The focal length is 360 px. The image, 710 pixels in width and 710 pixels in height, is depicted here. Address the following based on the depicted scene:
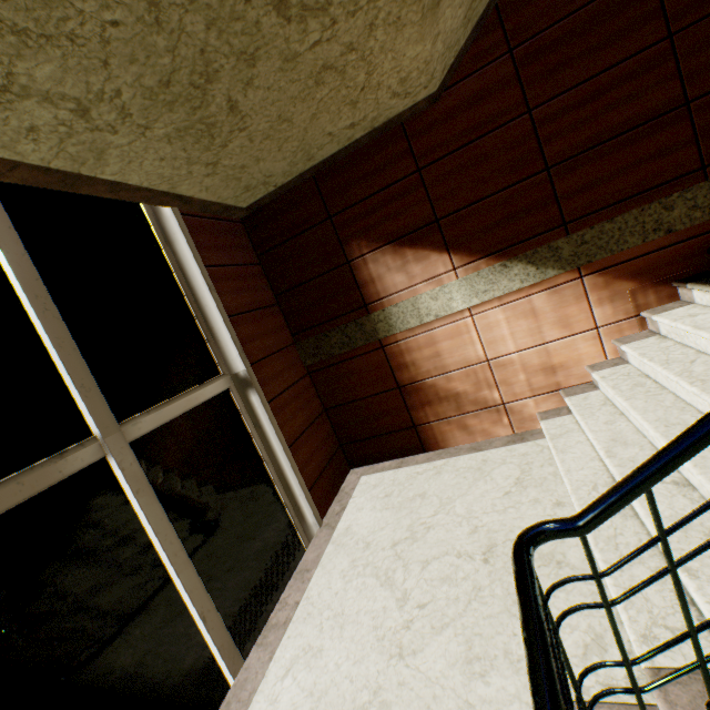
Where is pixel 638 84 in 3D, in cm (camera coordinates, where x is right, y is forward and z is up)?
(223, 279, 212)

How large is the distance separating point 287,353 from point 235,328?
809mm

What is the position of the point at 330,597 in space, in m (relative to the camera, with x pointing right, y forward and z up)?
(-0.19, 2.63, -1.80)

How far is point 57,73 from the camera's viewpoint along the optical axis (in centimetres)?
151

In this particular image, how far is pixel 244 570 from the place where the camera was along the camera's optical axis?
9.29ft

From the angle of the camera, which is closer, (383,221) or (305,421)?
(383,221)

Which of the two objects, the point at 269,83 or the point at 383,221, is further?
the point at 383,221

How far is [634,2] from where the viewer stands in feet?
8.79

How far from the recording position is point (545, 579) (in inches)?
82.7

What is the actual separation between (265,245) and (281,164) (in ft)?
3.53

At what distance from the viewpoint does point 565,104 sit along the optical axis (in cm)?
296

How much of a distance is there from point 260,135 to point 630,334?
3568mm

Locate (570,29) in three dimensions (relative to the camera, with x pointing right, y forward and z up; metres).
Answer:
(1.72, 2.82, 2.59)

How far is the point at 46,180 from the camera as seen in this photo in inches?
83.8

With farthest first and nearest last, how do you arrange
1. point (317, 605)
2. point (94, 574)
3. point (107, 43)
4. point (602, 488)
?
point (317, 605) → point (602, 488) → point (94, 574) → point (107, 43)

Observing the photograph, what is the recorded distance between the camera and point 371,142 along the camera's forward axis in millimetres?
3471

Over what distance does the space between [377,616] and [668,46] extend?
4.63m

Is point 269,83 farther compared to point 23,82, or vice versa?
point 269,83

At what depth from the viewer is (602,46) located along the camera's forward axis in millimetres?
2793

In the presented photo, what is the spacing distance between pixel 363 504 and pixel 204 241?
9.98ft

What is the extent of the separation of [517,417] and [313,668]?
2814 mm

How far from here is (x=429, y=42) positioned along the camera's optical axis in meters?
2.37

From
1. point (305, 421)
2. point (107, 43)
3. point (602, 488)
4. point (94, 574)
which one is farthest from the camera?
point (305, 421)
